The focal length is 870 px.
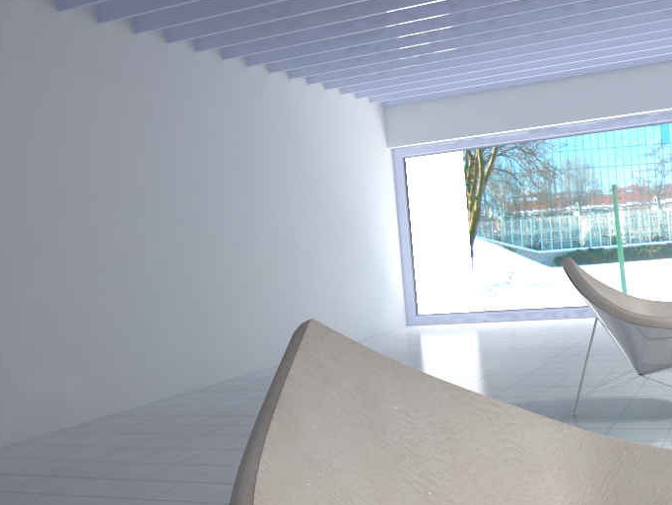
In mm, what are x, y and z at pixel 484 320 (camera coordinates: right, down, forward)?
(1610, 733, 9430)

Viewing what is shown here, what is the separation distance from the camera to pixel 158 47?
20.2 ft

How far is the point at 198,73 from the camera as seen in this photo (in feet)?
21.6

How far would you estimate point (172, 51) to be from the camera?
248 inches

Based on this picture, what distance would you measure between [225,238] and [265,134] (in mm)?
1131

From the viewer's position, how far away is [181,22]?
5759 millimetres

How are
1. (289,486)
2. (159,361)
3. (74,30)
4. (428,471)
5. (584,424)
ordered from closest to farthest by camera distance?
(289,486) → (428,471) → (584,424) → (74,30) → (159,361)

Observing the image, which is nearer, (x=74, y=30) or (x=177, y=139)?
(x=74, y=30)

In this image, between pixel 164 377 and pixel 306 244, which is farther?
pixel 306 244

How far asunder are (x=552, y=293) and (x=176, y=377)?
602cm

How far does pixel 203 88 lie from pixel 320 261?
215cm

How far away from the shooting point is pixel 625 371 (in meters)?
5.31

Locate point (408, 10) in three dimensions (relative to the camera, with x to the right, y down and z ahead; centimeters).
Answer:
(51, -170, 617)

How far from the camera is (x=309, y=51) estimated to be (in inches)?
273

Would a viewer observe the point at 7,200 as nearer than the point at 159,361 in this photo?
Yes

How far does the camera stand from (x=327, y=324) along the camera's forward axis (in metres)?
8.11

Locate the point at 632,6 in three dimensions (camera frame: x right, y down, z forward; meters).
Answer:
(2.20, -1.83, 6.49)

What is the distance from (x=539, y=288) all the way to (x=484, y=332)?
2706 millimetres

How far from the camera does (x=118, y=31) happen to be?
5.80m

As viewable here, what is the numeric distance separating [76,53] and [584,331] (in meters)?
4.81

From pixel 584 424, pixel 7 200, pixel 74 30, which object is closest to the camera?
pixel 584 424

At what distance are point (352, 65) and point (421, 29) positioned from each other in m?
1.14

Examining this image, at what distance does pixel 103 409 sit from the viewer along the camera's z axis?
5.37 meters
